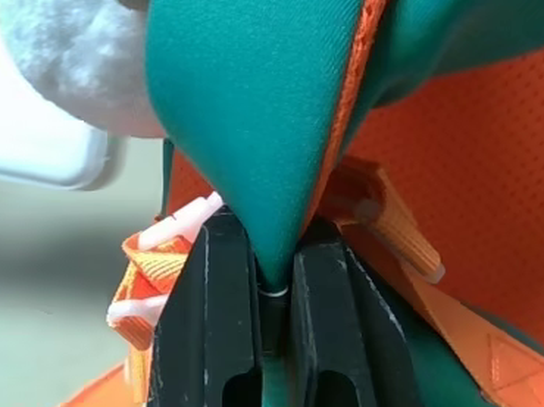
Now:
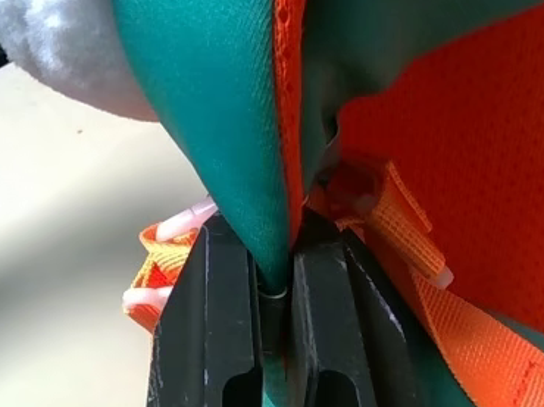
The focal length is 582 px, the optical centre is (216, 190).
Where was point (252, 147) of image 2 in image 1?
moved
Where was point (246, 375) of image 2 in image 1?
on the gripper
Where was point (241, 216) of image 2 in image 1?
moved
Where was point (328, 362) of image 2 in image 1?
on the gripper
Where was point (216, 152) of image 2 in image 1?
moved
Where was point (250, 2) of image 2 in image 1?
moved
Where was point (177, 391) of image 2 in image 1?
on the gripper
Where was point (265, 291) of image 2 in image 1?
on the gripper
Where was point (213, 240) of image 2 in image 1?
on the gripper
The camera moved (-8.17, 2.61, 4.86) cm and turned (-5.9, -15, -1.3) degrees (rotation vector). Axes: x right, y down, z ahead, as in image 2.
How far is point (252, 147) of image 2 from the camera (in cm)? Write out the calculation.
In image 1: it moved, so can't triangulate
Depth by eye ≈ 9.0 cm
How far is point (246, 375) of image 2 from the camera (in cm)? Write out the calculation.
In image 1: it moves with the camera, so can't triangulate
Depth by eye ≈ 7.8 cm
